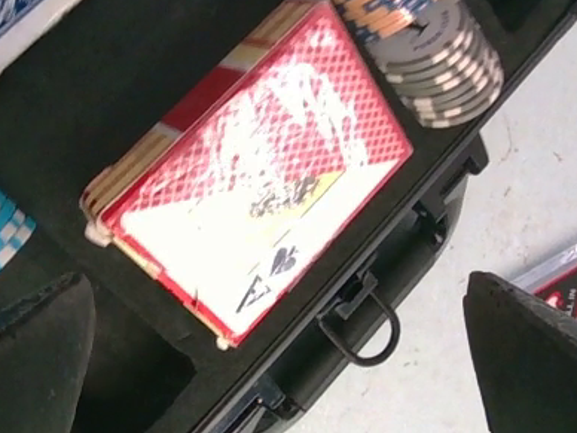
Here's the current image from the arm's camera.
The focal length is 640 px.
If I'm looking through this camera, how far away is the surface at (113, 73)? Use cm. Digits only.
=> 18.2
What's the depth of the surface at (256, 273) in this frame? Use cm. Digits only.
=> 20.3
Find the distance between the surface at (146, 95) and the camera. Use cm. Digits only.
=> 18.7
Distance between the surface at (78, 39) and the surface at (155, 75) please
Use cm. Digits only.
=> 2.3
Estimate the real-world distance between the surface at (258, 154) and the surface at (414, 49). Use cm. Digits only.
=> 7.1
How do the surface at (414, 49) and the surface at (78, 39) compare, which is closer to the camera?
=> surface at (78, 39)
How far does the camera sit from the surface at (258, 154)? Use cm. Digits only.
=> 19.0
